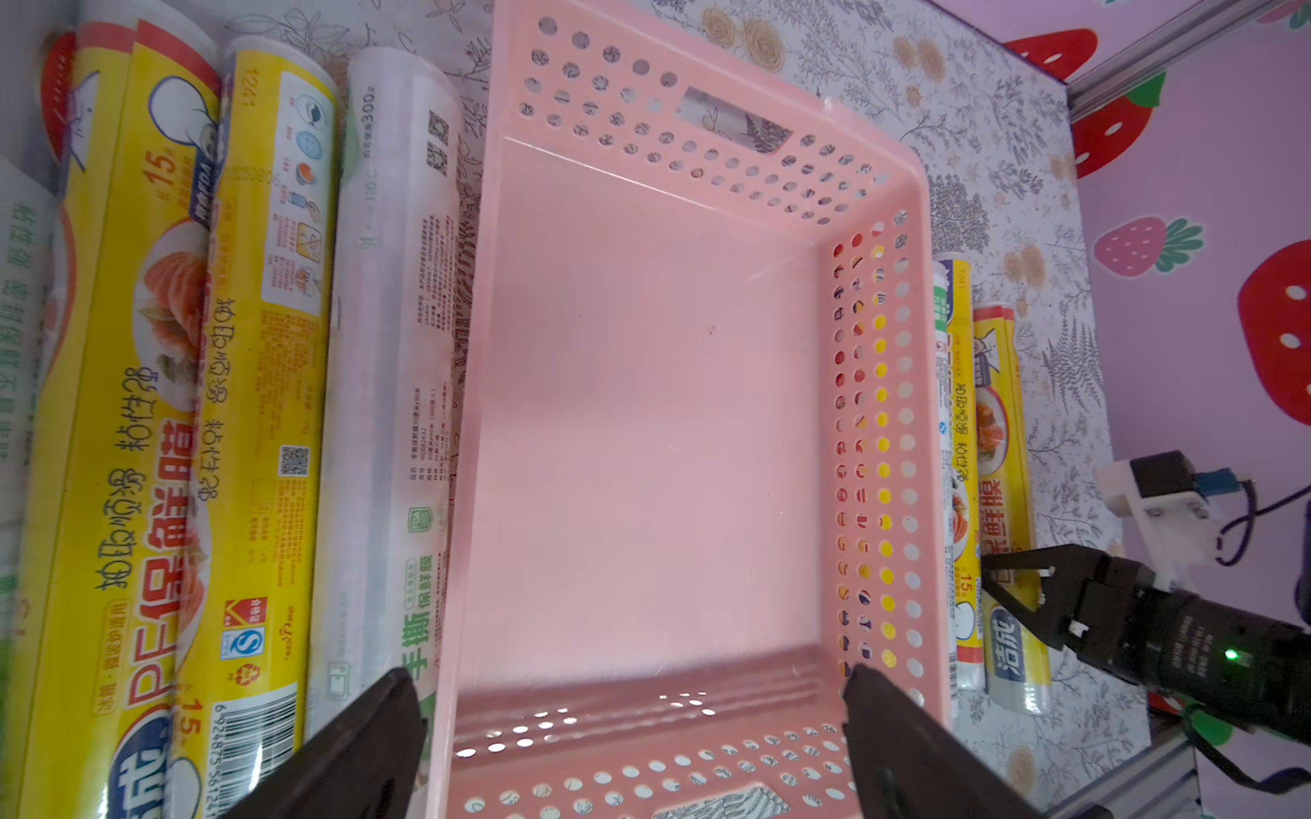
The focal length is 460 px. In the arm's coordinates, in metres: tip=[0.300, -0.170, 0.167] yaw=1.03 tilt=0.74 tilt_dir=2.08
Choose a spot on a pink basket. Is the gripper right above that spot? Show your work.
Pink basket: pixel (922, 213)
Going straight down, the gripper lands at: (516, 576)
Offset right in the image ≈ 0.212 m
Offset up in the image ≈ 0.191 m
Image right, in the arm's axes = (cos(yaw), sin(yaw)) = (cos(1.03), sin(1.03)) = (0.515, 0.857)
Image up, in the arm's axes = (-sin(yaw), cos(yaw)) = (-0.857, 0.515)
Move = offset right × image right + offset up × image up = 0.212 × (0.515, 0.857) + 0.191 × (-0.857, 0.515) = (-0.055, 0.280) m
Target = tip + move = (0.300, -0.170) + (-0.055, 0.280) = (0.245, 0.110) m
Distance to move = √((-0.055)² + 0.280²) = 0.285 m
Lined up (within 0.02 m)? 0.285 ≥ 0.02, so no
